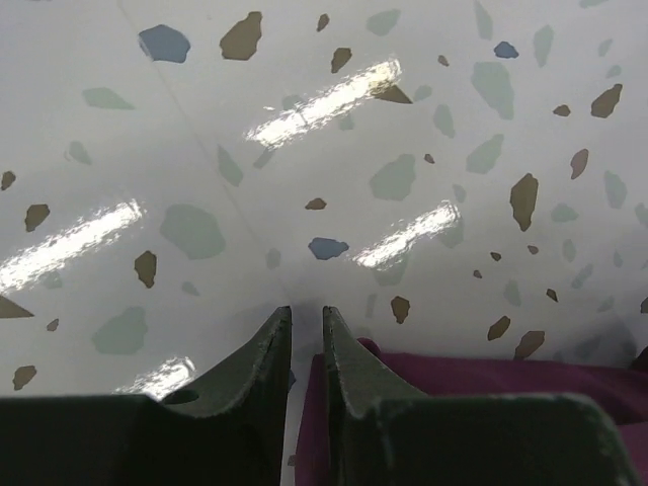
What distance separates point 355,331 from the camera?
0.166m

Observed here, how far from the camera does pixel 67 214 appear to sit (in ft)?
0.433

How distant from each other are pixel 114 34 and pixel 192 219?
0.209 feet

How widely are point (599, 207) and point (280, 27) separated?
0.162 m

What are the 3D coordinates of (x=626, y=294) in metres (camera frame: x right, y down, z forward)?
(0.150, 0.024, 0.198)

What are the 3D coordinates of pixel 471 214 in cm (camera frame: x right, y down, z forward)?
(6.0, -1.4, 16.8)

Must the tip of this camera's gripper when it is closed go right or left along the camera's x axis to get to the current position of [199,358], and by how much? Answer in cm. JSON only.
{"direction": "left", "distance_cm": 4.2}

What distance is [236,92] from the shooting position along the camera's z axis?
137 mm

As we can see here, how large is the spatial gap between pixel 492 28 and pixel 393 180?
0.072 meters

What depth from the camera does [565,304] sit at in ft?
0.622

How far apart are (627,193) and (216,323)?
197 millimetres

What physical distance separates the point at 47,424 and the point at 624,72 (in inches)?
8.93

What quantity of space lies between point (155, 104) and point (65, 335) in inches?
3.44

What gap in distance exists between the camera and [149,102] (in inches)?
5.18

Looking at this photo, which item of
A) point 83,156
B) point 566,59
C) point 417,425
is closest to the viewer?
point 417,425

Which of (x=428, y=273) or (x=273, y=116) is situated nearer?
(x=273, y=116)

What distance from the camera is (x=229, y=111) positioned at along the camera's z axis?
0.138 metres

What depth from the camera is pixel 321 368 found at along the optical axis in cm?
16.2

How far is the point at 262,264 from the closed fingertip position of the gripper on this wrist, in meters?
0.025

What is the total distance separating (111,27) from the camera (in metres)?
0.125

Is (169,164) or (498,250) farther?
(498,250)

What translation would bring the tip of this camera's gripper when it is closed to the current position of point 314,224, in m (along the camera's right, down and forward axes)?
(0.002, -0.033, 0.005)

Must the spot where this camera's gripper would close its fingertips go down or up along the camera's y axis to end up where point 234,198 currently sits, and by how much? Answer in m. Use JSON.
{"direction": "up", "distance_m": 0.042}

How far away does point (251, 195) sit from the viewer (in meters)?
0.145

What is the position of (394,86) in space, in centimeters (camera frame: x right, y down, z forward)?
(2.4, -6.1, 14.9)

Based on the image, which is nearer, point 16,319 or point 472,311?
point 16,319

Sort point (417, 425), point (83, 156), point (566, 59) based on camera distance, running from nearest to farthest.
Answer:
1. point (417, 425)
2. point (83, 156)
3. point (566, 59)
